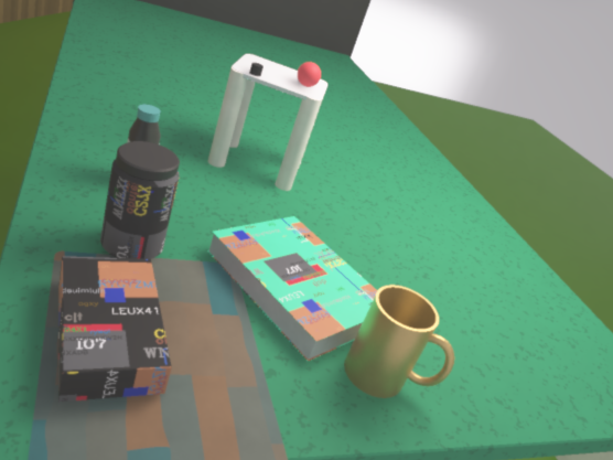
How far from the camera would you say the book at 296,282 is?
=> about 70 centimetres
Please report the distance between the lens and the jar at 139,200.
=> about 64 centimetres
How far is the surface at 95,243 from me, looking through this camera?
=> about 70 centimetres
depth from camera for the mug at 395,343
=> about 59 centimetres
how about the box at 109,330, is it farther than 100 centimetres from the camera
=> nope
the depth at the surface at 417,308?
=> about 64 centimetres
What's the camera depth reading for the surface at 297,399?
=> about 59 centimetres
Report the depth value at the surface at 201,94.
=> about 123 centimetres
